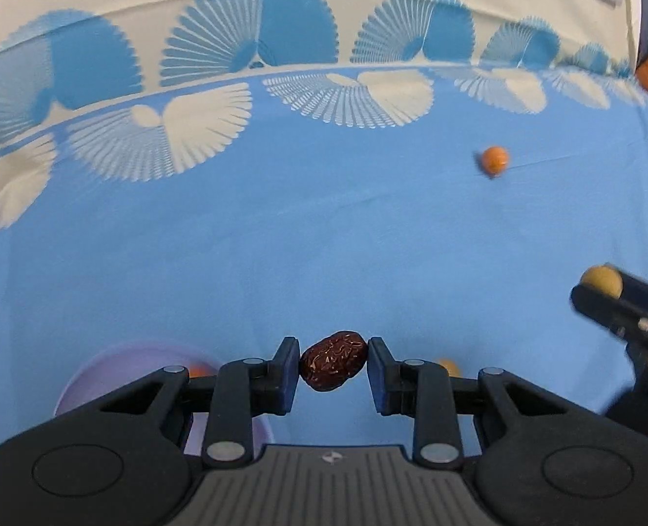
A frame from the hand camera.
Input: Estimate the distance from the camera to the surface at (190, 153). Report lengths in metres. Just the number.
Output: 0.420
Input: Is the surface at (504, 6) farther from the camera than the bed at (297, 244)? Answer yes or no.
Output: yes
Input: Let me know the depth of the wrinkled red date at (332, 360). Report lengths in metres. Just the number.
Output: 0.136
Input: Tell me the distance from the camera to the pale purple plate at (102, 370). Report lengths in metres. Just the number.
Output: 0.257
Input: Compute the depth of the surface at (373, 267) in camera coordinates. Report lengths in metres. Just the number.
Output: 0.356
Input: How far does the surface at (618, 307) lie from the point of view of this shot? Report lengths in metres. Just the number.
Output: 0.141
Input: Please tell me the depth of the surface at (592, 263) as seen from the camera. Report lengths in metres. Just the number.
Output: 0.378
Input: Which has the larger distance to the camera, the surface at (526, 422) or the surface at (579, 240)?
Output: surface at (579, 240)
